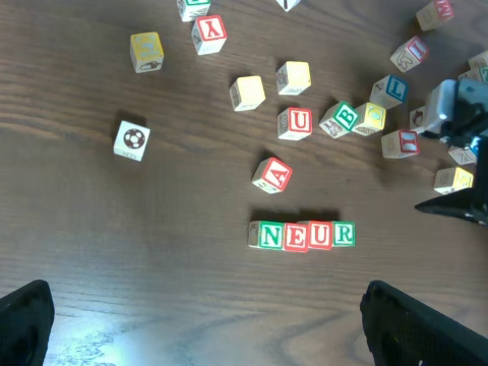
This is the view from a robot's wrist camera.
With the gripper as reference, the yellow-faced cube near (146, 51) sits to the left.
Straight-line range from the fingertips to the patterned cube near (296, 117): 331 mm.
Looking down the gripper's axis, the fingertips are behind the yellow-faced cube near (146, 51) by 309 mm.
To bring the jaws onto the yellow-faced cube near (146, 51) vertically in the wrist view, the gripper should travel 44 mm up.
